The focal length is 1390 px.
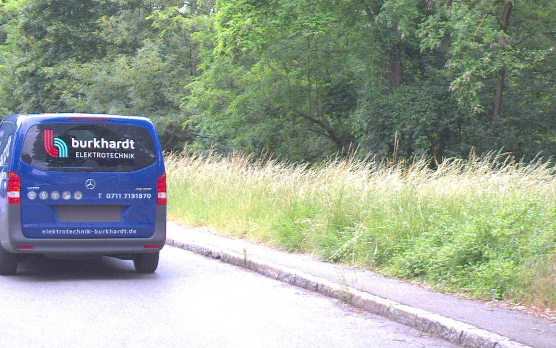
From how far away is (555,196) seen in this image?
44.6 ft

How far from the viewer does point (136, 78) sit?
42256mm

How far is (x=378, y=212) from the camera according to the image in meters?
18.9

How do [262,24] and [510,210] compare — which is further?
[262,24]

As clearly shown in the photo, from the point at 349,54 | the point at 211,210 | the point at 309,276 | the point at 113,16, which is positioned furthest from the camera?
the point at 113,16

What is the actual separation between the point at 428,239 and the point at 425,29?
16084 mm

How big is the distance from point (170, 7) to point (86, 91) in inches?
157

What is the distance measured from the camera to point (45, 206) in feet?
48.8

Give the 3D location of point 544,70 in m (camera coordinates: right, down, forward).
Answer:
(6.18, -2.40, 32.20)

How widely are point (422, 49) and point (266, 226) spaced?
526 inches

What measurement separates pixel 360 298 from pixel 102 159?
3475 millimetres

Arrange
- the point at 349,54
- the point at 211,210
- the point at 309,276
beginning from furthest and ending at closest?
1. the point at 349,54
2. the point at 211,210
3. the point at 309,276

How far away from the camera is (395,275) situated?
51.5 feet

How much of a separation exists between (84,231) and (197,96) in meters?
28.7

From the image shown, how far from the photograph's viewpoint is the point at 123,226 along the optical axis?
15216 millimetres

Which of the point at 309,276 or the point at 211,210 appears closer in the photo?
the point at 309,276

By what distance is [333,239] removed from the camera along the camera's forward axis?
59.0 feet

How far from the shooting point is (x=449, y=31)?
3385 centimetres

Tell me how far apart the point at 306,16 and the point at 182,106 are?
41.6 ft

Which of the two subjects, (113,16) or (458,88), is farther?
(113,16)

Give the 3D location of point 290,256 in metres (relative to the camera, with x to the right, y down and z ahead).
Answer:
(0.17, 1.10, 18.78)

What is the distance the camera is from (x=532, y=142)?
2961 centimetres

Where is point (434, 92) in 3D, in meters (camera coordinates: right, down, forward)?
(3.49, -1.81, 30.98)
